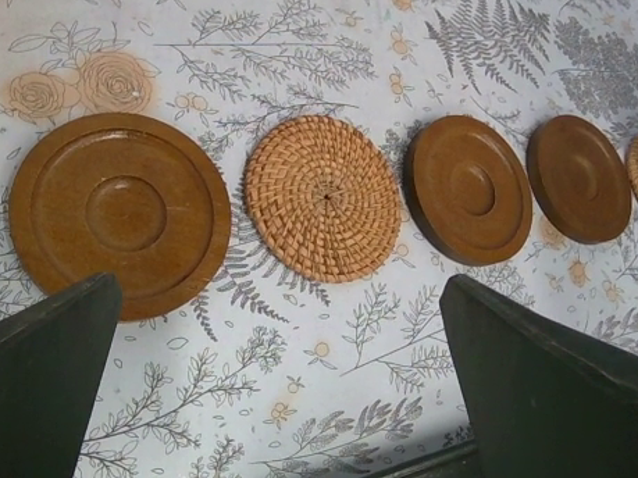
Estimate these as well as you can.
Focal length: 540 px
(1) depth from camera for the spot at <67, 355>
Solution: 11.5 cm
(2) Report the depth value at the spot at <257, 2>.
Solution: 35.0 cm
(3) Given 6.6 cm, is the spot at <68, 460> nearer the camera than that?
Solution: No
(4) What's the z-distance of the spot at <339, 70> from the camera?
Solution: 36.8 cm
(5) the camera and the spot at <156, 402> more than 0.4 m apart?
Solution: No
